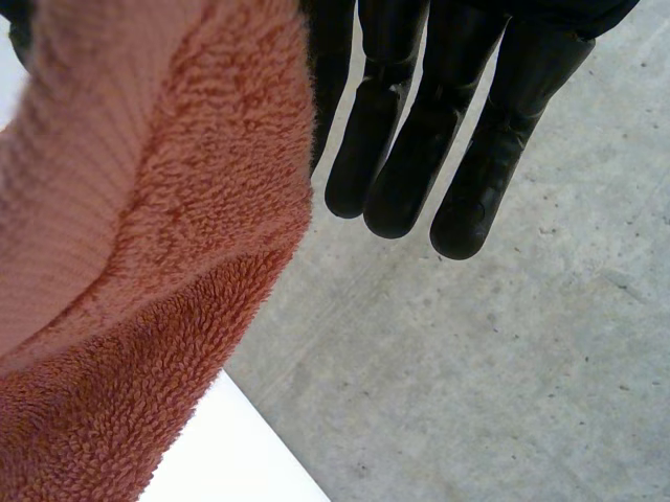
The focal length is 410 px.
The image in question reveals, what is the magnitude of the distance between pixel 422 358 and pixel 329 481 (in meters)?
0.26

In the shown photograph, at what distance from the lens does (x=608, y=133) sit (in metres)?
0.67

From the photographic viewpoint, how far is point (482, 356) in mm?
658

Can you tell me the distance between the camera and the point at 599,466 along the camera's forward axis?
22.79 inches

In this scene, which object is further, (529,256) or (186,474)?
(529,256)

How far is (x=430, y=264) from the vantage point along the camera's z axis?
716 millimetres

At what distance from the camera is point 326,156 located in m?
0.83

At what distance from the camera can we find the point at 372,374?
708mm

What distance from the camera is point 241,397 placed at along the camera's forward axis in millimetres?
756

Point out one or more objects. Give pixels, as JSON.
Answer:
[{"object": "towel", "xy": [158, 261]}]

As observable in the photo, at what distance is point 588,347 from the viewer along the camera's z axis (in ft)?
2.01

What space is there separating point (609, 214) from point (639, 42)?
30.7 centimetres

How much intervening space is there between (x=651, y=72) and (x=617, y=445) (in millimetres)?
586

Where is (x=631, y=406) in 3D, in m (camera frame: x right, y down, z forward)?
(0.429, 0.227, 0.582)

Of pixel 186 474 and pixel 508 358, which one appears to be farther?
pixel 508 358

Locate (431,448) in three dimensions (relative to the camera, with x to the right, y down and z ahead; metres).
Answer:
(0.160, 0.320, 0.653)

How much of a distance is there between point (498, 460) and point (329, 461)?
0.894ft
